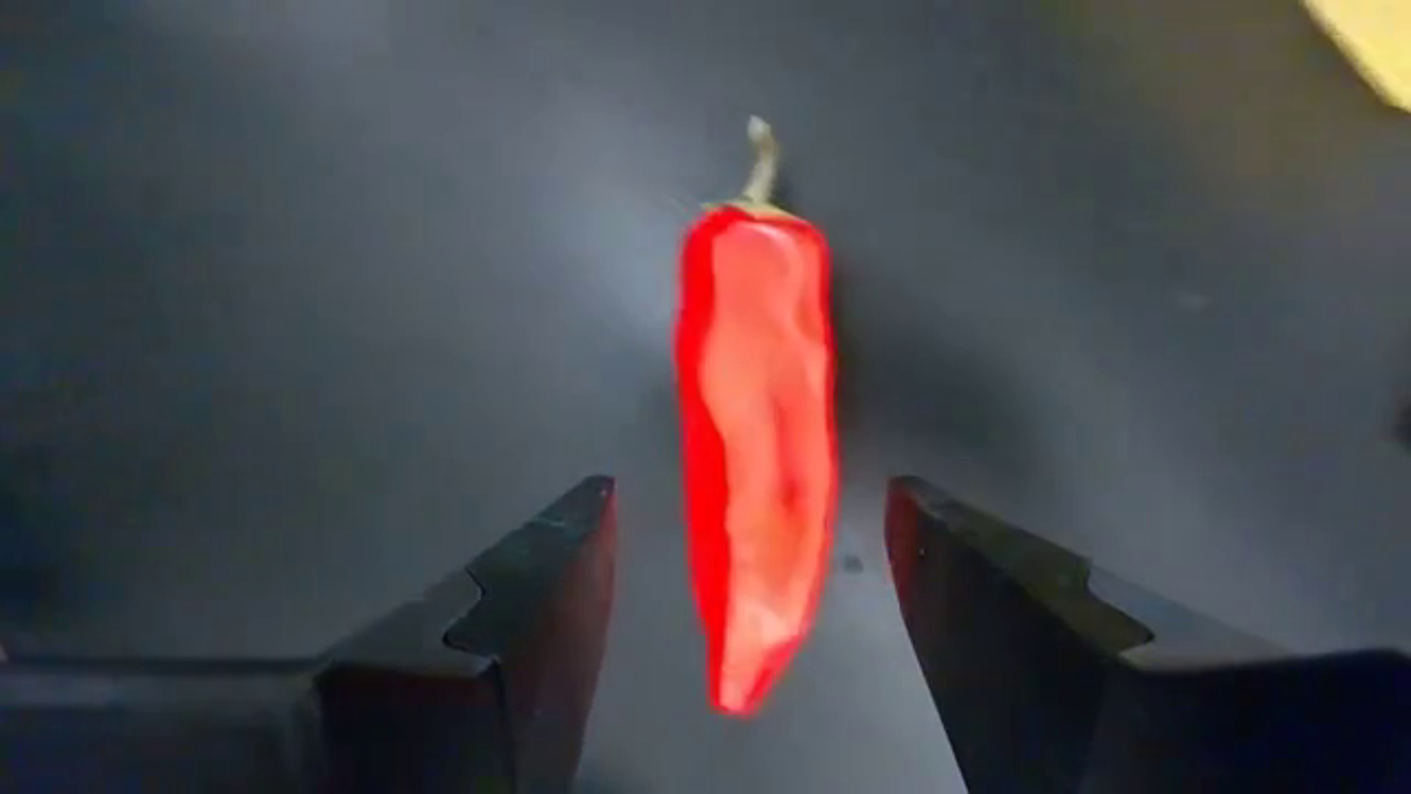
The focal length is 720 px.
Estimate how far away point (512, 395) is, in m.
0.213
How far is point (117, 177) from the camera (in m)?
0.236
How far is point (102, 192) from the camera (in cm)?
23.8
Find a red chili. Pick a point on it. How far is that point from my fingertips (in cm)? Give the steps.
Where the fingertips would meet: pixel (773, 514), depth ≈ 10.9 cm
Red chili: pixel (757, 442), depth ≈ 16.9 cm
Forward = object depth - fingertip depth = 16.9 - 10.9 = 6.0 cm
Right of the fingertips ≈ 0.2 cm
Down from the fingertips ≈ -0.7 cm
Straight-line distance = √(forward² + right² + down²) = √(6.0² + 0.2² + (-0.7)²) = 6.0 cm
